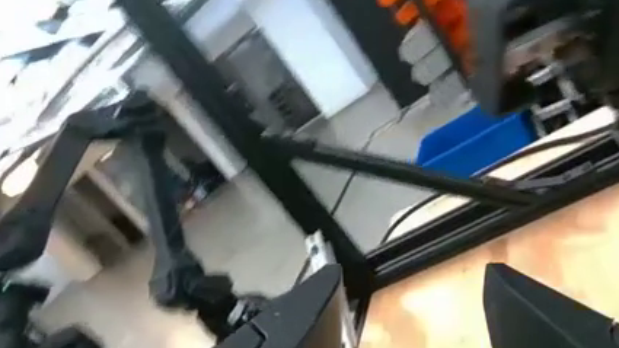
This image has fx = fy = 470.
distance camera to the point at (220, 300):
70.0 cm
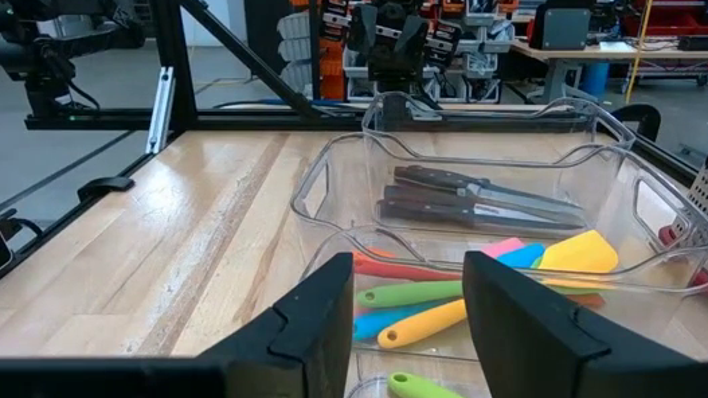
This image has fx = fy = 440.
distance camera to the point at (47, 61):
72.7 cm
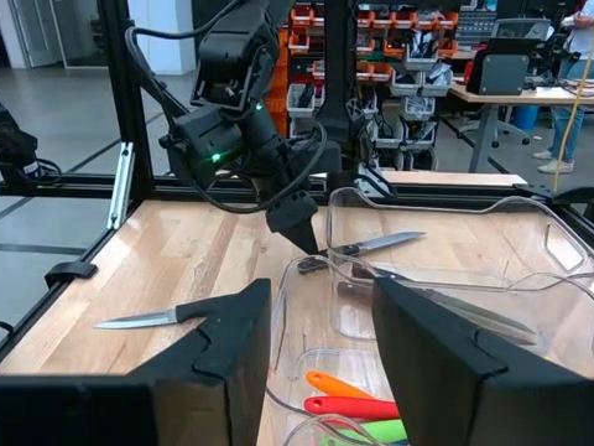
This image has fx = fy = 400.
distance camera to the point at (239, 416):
6.5 cm
